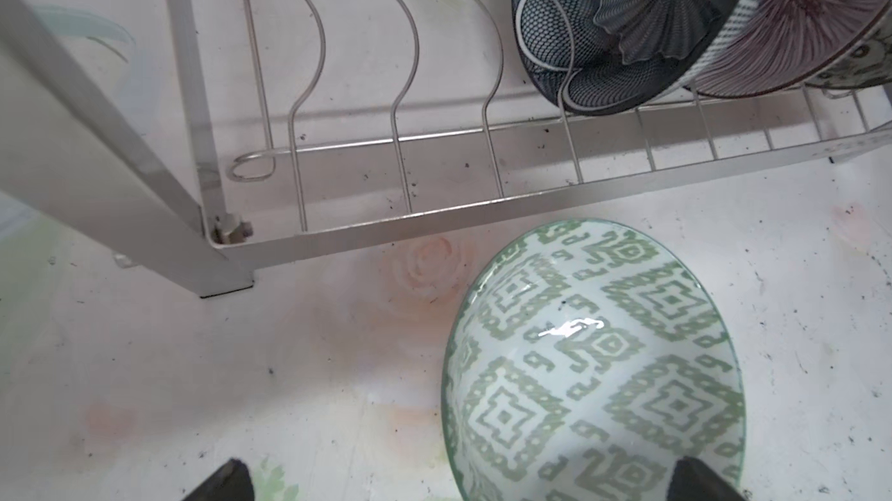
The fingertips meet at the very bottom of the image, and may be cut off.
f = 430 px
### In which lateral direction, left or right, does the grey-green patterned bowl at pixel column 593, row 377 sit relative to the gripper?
It's right for the grey-green patterned bowl at pixel column 593, row 377.

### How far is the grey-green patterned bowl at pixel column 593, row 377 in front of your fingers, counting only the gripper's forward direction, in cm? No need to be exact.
9 centimeters from the fingertips.

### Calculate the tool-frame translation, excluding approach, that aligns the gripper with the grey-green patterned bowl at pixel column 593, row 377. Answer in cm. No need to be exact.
The alignment correction needed for the grey-green patterned bowl at pixel column 593, row 377 in the gripper frame is 6 centimeters right and 5 centimeters down.

